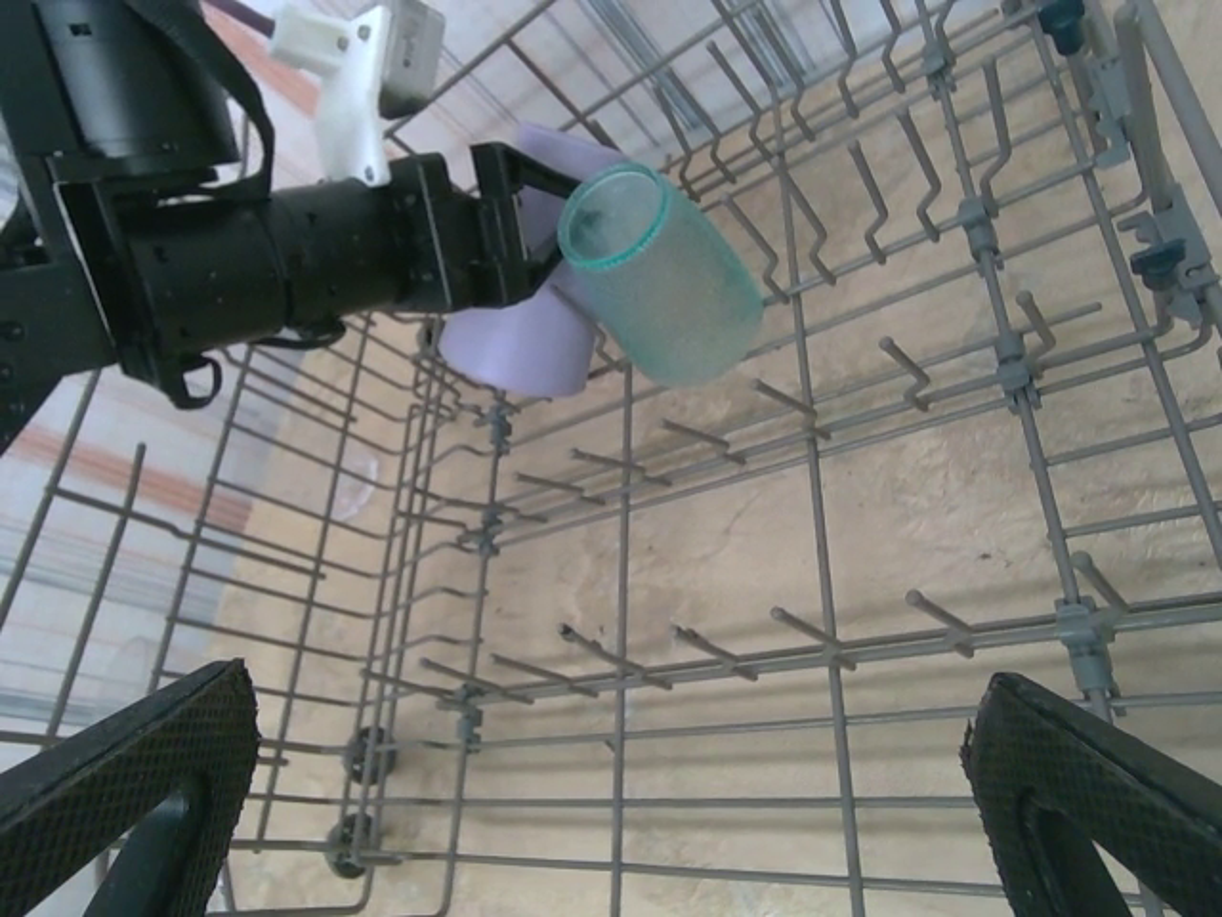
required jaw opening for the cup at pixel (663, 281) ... 6.8 cm
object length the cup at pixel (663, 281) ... 11.2 cm
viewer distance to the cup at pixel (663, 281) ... 33.4 cm
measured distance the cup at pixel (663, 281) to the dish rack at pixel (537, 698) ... 23.9 cm
